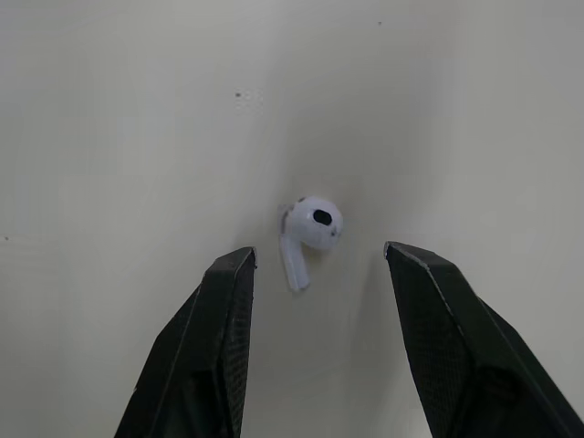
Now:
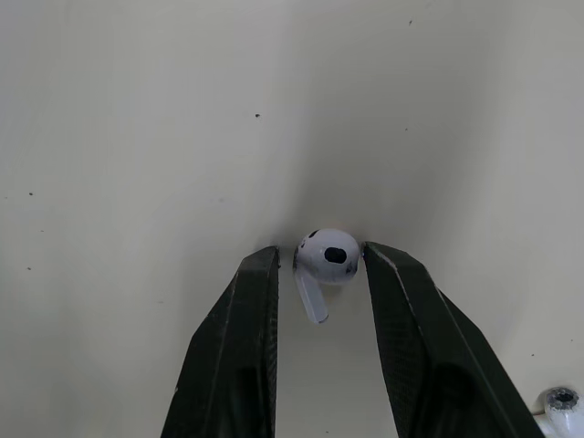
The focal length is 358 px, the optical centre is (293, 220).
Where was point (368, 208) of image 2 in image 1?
[341, 187]
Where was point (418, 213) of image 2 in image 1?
[386, 194]
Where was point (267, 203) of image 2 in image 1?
[250, 179]
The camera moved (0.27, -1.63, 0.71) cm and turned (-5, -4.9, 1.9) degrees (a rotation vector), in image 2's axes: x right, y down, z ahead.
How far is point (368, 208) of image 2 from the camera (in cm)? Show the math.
In image 1: (341, 187)
Lens distortion: small
Corrected for the turn = (341, 187) rotated by (5, 4.9, -1.9) degrees = (372, 152)
Shift in y = 152 - 208 = -56 px
Pixels from centre = 152 - 220 = -68 px
Depth = (focal length × move down - pixels from centre × move ahead) / shift = (358 × (-1.63) - (-68) × 0.71) / (-56) = (-583.54 - (-48.28)) / (-56) = -535.26 / (-56) = 9.6 cm
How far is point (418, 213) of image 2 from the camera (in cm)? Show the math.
In image 1: (386, 194)
Lens distortion: small
Corrected for the turn = (386, 194) rotated by (5, 4.9, -1.9) degrees = (419, 157)
Shift in y = 157 - 213 = -56 px
Pixels from centre = 157 - 220 = -63 px
Depth = (focal length × move down - pixels from centre × move ahead) / shift = (358 × (-1.63) - (-63) × 0.71) / (-56) = (-583.54 - (-44.73)) / (-56) = -538.81 / (-56) = 9.6 cm
